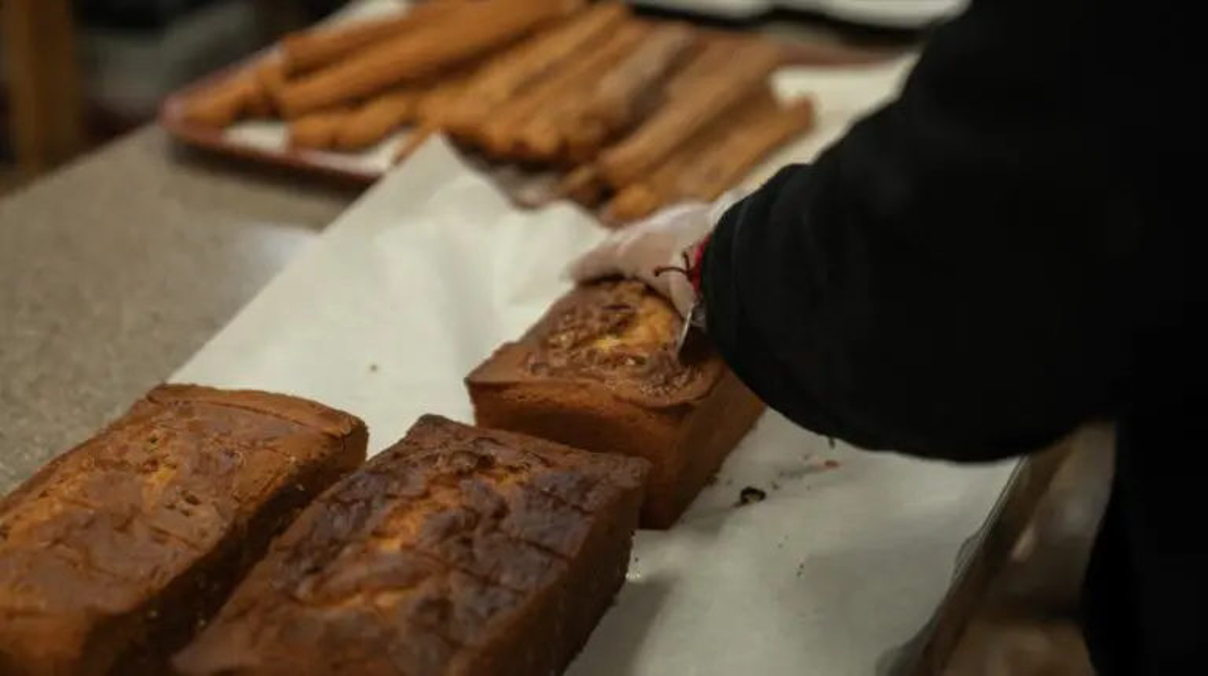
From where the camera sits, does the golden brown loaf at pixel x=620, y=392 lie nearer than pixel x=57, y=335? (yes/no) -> Yes.
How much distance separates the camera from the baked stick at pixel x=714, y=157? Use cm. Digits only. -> 141.0
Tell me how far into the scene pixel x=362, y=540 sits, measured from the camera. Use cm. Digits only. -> 96.2
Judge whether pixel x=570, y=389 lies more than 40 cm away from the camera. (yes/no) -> Yes.
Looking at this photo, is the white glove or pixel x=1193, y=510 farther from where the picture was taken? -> white glove
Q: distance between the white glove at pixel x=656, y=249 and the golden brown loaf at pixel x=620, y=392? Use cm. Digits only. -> 10.0
